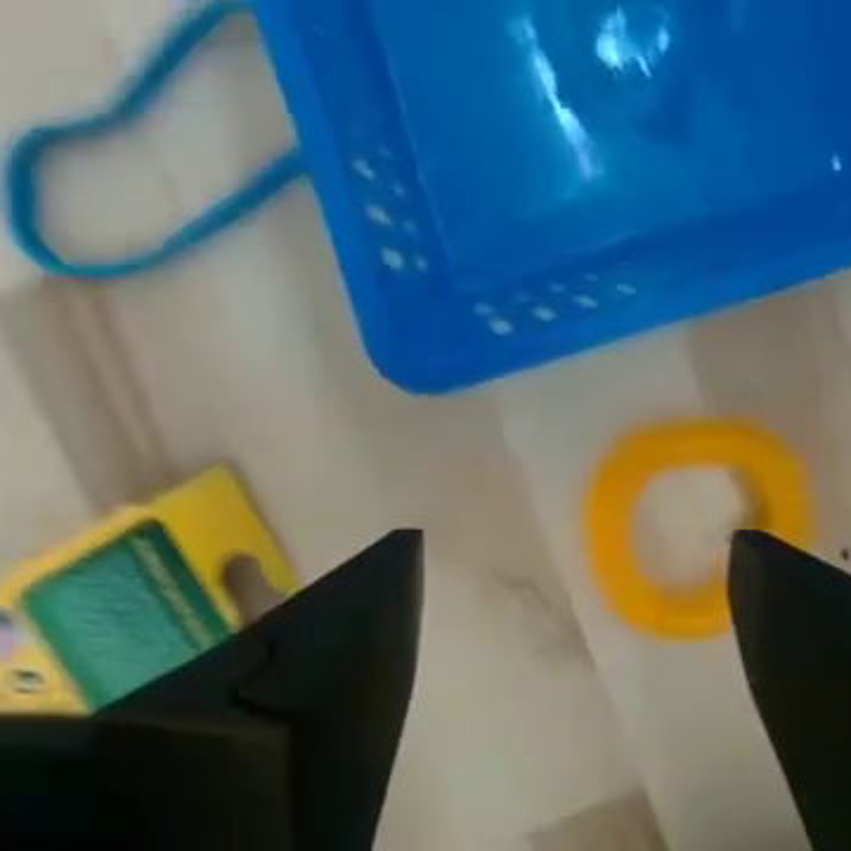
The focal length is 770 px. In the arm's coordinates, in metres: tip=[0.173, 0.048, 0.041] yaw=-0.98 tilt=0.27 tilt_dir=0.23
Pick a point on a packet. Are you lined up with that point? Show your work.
Packet: pixel (79, 620)
Going straight down, the gripper lands at: (526, 482)
Error right in the image ≈ -0.092 m
Error up in the image ≈ -0.025 m
Image right, in the arm's axes = (cos(yaw), sin(yaw)) = (cos(-0.98), sin(-0.98)) = (0.557, -0.830)
Image up, in the arm's axes = (-sin(yaw), cos(yaw)) = (0.830, 0.557)
Move = error right × image right + error up × image up = -0.092 × (0.557, -0.830) + (-0.025) × (0.830, 0.557) = (-0.072, 0.062) m
Goal = tip + move = (0.173, 0.048) + (-0.072, 0.062) = (0.101, 0.110) m
Distance to move = √((-0.072)² + 0.062²) = 0.095 m
Lined up (within 0.02 m)? 0.095 ≥ 0.02, so no
